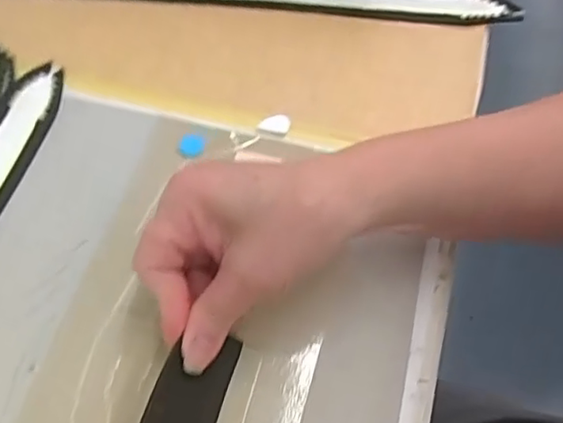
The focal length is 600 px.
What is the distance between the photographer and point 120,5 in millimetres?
453

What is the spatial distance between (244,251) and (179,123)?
6.24 inches

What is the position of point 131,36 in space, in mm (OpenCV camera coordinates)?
(-107, -118, 435)

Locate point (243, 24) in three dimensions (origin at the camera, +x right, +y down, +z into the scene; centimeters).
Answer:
(-3.0, -12.9, 45.7)

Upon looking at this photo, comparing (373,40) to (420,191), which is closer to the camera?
(420,191)

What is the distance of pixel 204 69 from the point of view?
0.424 metres

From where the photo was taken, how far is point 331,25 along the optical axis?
46.0cm

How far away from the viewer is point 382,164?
11.15 inches

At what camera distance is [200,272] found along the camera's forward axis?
1.010 ft

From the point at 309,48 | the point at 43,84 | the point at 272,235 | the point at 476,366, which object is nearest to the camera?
the point at 272,235

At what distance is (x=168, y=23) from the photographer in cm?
45.0

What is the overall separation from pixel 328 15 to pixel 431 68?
0.084 meters

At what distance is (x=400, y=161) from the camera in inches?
11.21

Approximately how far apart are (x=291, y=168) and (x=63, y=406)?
0.530ft

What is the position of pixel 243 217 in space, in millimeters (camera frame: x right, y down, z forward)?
(-18, 4, 265)

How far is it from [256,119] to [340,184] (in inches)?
5.46

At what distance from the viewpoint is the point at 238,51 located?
440 millimetres

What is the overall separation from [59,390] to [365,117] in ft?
0.836

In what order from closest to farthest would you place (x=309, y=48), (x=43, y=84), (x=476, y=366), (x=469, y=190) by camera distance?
(x=469, y=190), (x=43, y=84), (x=309, y=48), (x=476, y=366)

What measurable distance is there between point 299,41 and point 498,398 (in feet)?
1.104

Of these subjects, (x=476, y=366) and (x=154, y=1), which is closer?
(x=154, y=1)

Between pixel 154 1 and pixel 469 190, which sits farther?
pixel 154 1

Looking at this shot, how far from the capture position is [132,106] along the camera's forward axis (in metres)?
0.398
